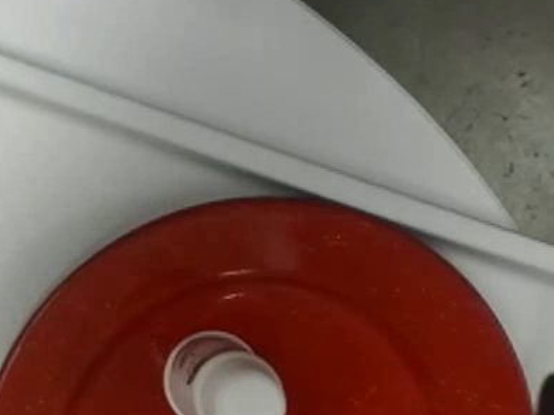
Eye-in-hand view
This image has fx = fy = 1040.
| farther object (pixel x=447, y=0 | pixel x=34, y=364) | Pixel x=447, y=0. |
| pixel x=316, y=34 camera range | 49cm. |
| closer to camera (pixel x=346, y=114 vs pixel x=377, y=29) | Pixel x=346, y=114. |
| pixel x=3, y=312 range from camera | 45cm. |
